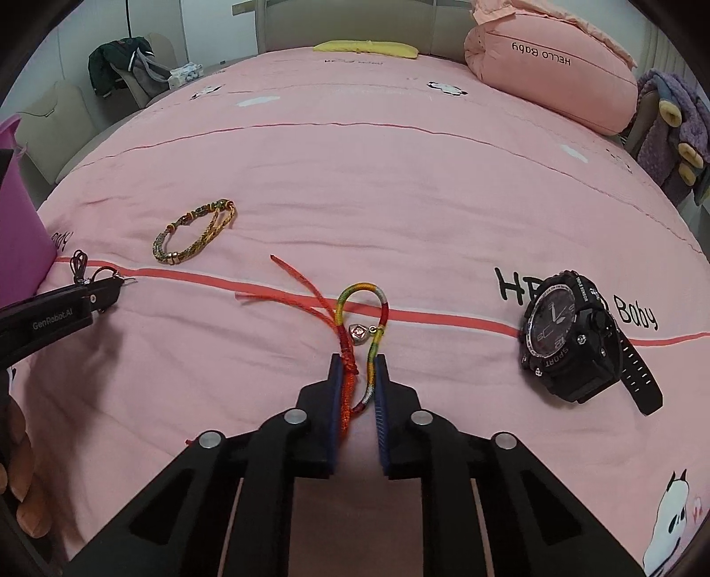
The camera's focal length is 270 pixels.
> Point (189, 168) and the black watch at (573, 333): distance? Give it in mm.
330 mm
